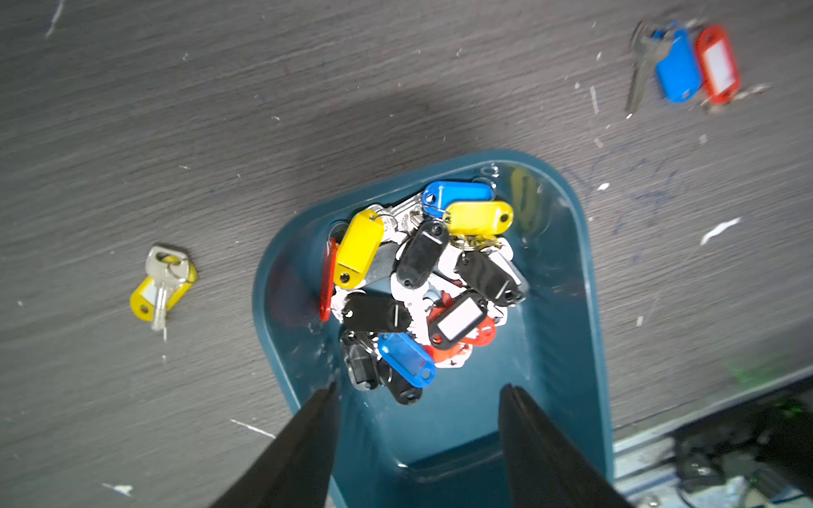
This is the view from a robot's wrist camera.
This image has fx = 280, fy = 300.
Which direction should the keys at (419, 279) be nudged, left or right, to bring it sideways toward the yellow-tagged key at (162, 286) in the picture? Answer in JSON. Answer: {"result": "left"}
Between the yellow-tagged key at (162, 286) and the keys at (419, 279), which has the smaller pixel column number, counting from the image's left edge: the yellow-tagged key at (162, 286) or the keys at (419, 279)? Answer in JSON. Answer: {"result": "the yellow-tagged key"}
